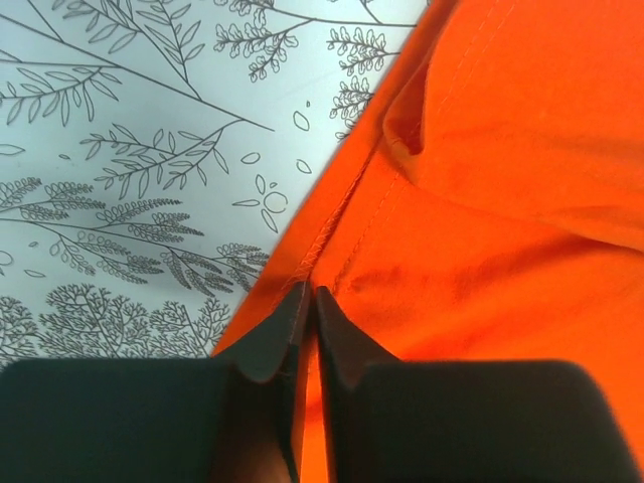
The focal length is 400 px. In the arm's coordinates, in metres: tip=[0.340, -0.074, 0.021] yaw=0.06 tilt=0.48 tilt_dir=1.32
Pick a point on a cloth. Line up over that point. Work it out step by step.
Cloth: pixel (470, 226)
Spot straight below the gripper: (308, 286)
Offset right in the image ≈ 0.062 m
Offset up in the image ≈ 0.022 m
Image right, in the arm's axes = (cos(yaw), sin(yaw)) = (cos(0.06), sin(0.06)) = (0.998, 0.060)
Image up, in the arm's axes = (-sin(yaw), cos(yaw)) = (-0.060, 0.998)
Move = offset right × image right + offset up × image up = 0.062 × (0.998, 0.060) + 0.022 × (-0.060, 0.998) = (0.061, 0.026) m
Target = tip + move = (0.340, -0.074) + (0.061, 0.026) = (0.401, -0.048) m
Distance to move = √(0.061² + 0.026²) = 0.066 m
Lined up before moving (within 0.02 m)? 0.066 ≥ 0.02, so no
